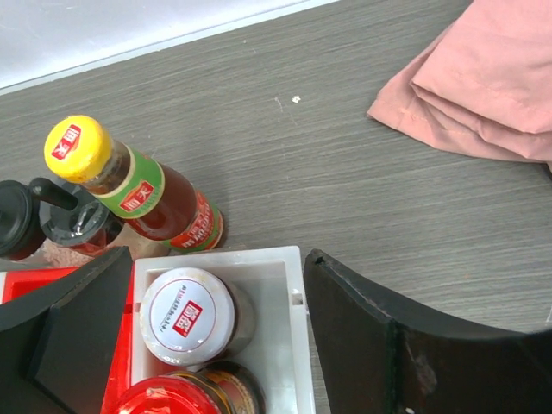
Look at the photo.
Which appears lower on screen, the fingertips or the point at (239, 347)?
the point at (239, 347)
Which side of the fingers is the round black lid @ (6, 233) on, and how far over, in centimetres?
16.0cm left
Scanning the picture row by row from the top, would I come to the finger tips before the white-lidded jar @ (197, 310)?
yes
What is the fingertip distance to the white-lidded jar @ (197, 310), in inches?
3.7in
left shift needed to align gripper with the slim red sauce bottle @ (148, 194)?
yes
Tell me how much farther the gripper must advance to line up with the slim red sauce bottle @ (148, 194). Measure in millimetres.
68mm
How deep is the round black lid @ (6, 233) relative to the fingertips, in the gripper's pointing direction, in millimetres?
86mm
